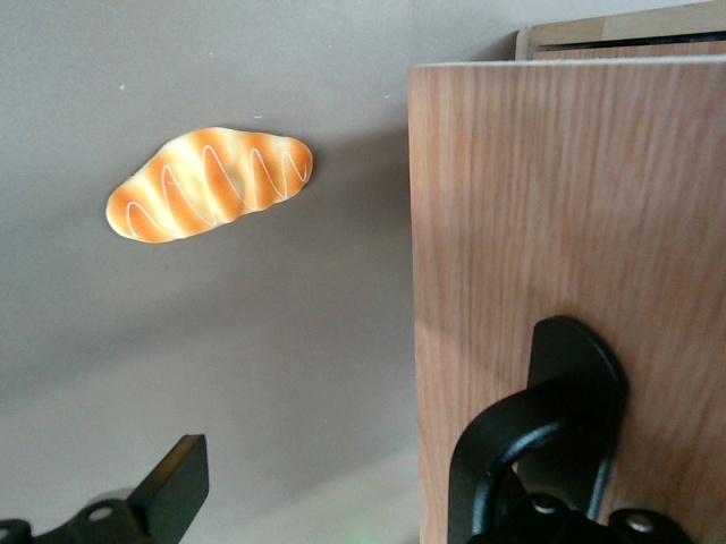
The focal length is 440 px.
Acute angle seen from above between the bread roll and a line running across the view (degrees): 15°
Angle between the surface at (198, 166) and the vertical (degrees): 67°
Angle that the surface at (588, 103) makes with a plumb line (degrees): 7°
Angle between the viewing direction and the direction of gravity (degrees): 30°
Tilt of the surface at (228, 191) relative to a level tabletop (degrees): 13°
